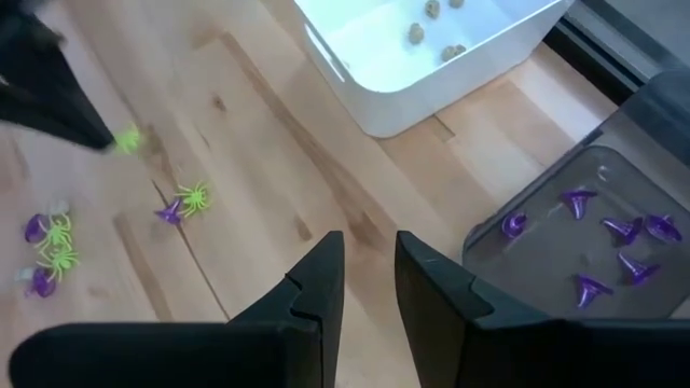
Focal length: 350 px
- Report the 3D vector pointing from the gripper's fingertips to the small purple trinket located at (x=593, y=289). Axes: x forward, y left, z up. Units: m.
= (0.134, -0.165, -0.050)
